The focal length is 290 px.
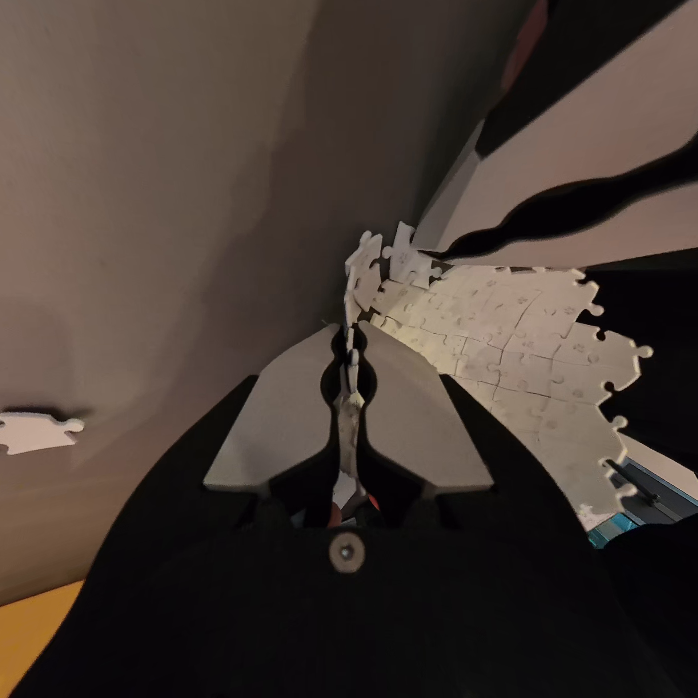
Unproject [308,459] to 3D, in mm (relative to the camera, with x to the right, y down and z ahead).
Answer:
(-9, 26, 68)

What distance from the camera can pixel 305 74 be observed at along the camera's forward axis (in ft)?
0.270

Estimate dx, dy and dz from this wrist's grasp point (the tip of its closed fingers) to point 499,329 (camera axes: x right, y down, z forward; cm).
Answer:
(8.7, -0.1, 2.6)

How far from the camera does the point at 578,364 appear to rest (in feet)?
0.512

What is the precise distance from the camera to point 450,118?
0.113 meters

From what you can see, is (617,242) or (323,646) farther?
(617,242)

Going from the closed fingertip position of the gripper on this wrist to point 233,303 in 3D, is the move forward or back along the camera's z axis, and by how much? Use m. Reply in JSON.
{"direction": "back", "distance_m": 0.027}

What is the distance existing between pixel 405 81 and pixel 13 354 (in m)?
0.150

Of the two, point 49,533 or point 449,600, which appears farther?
point 49,533

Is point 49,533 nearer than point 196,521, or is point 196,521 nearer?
point 196,521

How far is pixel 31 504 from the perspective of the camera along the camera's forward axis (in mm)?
126

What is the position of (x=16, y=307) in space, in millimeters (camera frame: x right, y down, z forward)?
(-93, -12, 82)

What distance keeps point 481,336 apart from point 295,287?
0.113 meters

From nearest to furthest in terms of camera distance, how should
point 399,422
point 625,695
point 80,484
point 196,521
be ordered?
point 625,695 < point 196,521 < point 399,422 < point 80,484

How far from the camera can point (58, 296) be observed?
8.6cm

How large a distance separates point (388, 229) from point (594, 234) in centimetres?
7.3

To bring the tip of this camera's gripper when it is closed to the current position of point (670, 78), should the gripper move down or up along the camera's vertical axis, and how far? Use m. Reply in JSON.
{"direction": "up", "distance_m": 0.036}

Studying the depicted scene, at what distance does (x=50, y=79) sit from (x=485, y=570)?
0.412 feet

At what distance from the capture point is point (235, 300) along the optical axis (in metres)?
0.115

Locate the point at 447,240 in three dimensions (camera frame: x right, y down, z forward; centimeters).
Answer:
(3.7, -4.1, 11.0)

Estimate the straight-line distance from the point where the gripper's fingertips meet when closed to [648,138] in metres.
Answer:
0.108

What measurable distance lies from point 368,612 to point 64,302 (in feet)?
0.364

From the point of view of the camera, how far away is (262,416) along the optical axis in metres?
0.079

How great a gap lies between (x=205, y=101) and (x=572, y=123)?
8.6cm

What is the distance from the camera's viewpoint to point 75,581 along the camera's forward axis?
178 millimetres

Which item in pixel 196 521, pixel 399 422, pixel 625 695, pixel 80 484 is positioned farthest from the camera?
pixel 80 484

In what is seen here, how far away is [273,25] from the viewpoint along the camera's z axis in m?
0.073
